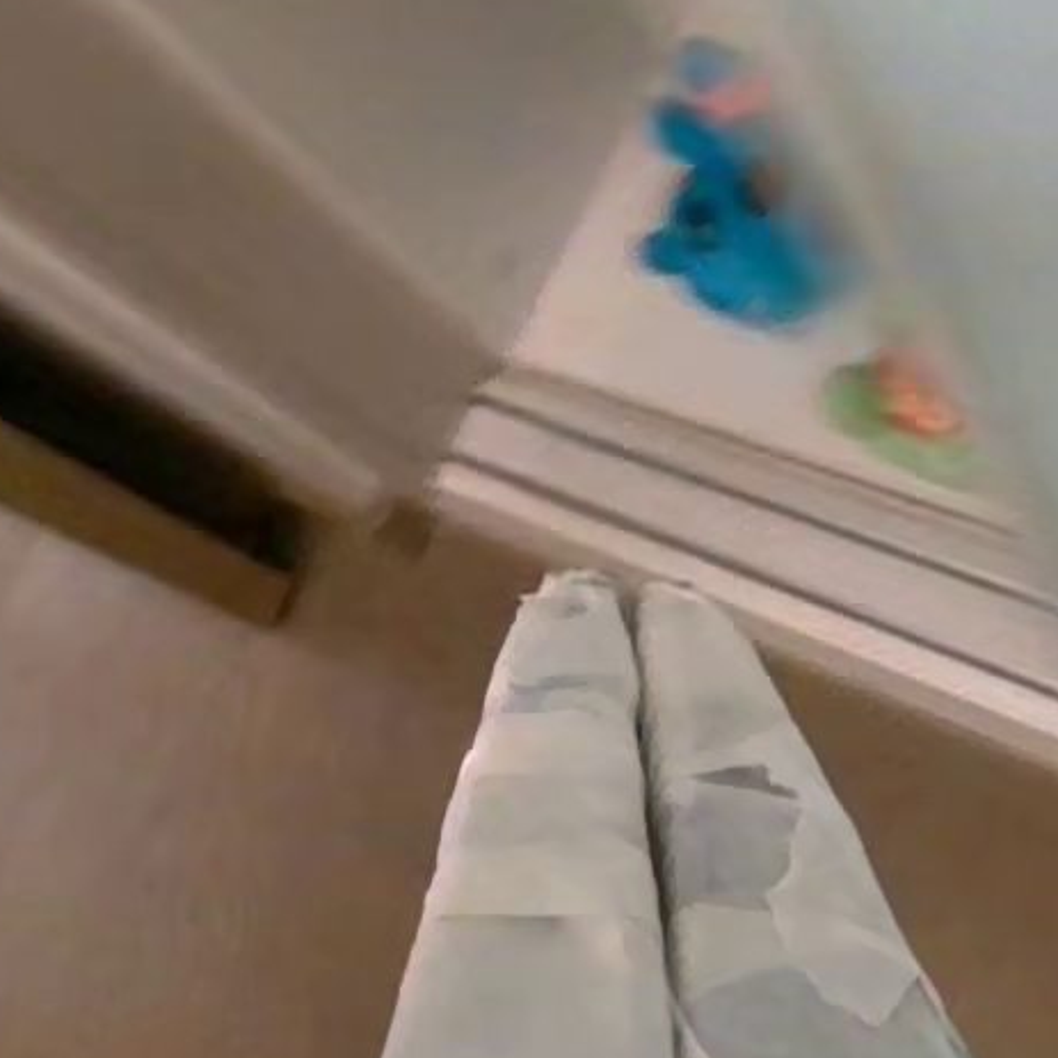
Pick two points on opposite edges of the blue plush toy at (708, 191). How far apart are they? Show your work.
Real size ≈ 15.1 cm
Edge pixels: (671, 100), (765, 326)
Size in the image = sqrt((765 - 671)^2 + (326 - 100)^2) = 245 px
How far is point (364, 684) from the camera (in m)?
1.07
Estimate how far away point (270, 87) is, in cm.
75.8
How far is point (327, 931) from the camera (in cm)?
103.4
